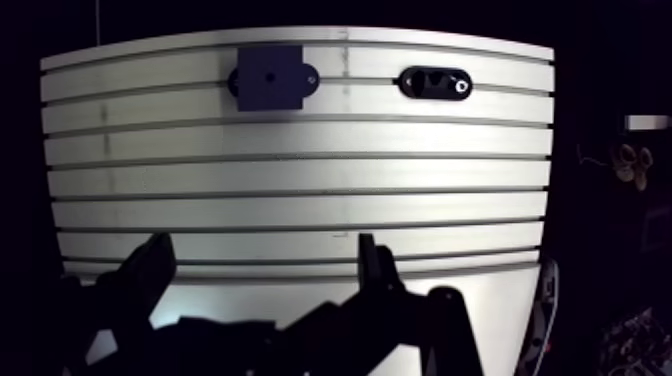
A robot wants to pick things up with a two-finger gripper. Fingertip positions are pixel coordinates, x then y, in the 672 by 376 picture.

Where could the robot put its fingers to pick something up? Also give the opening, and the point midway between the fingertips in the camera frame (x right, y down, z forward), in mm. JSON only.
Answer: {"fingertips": [[235, 81], [309, 78]], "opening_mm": 90, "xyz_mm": [-72, -143, 443]}

